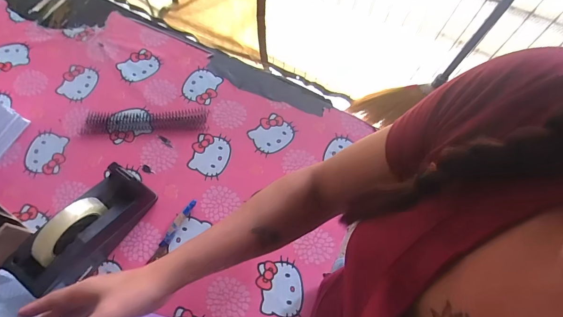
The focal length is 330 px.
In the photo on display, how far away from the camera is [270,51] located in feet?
5.293

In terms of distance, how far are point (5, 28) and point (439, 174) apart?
0.912 metres

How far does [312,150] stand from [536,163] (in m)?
0.463

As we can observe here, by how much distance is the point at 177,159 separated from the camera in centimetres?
61.3

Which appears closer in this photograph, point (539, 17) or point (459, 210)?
point (459, 210)

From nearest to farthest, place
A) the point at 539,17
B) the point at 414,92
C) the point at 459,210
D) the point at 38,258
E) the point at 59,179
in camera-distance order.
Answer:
the point at 459,210 → the point at 38,258 → the point at 59,179 → the point at 539,17 → the point at 414,92

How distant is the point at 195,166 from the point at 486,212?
0.487 meters

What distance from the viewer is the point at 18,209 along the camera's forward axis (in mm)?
546

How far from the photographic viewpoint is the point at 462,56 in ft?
3.867

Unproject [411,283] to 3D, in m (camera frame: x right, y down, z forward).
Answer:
(0.091, 0.089, 0.256)

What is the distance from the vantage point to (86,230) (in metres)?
0.463

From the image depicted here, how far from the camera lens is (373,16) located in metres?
1.246

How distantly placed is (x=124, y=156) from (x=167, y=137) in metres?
0.086

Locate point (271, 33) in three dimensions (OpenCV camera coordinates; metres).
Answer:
(-0.049, -0.584, 1.524)

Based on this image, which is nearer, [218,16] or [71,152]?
[71,152]

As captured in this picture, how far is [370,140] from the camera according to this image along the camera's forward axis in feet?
1.290

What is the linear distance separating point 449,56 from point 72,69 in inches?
47.24

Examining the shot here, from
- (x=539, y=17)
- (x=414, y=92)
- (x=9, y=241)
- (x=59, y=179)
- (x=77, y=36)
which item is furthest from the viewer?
(x=414, y=92)

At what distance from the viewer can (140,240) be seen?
1.806ft

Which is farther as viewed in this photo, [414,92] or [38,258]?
[414,92]

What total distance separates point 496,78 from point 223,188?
453 millimetres

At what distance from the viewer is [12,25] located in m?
0.692

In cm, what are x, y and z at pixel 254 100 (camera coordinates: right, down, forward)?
(-5.8, -12.0, 68.1)
